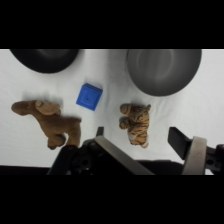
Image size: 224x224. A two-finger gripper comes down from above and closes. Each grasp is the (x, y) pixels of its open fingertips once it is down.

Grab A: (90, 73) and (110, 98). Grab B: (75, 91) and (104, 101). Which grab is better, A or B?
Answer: B

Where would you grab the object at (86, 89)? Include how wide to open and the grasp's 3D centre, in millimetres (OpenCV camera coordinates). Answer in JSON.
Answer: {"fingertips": [[77, 90], [102, 101]], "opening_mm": 78, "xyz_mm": [-66, -52, 359]}

